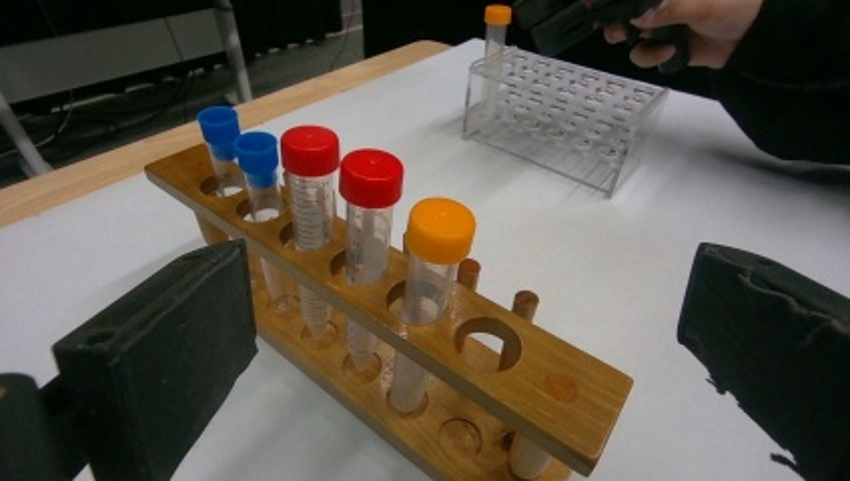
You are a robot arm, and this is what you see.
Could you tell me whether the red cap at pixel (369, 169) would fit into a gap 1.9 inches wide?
Yes.

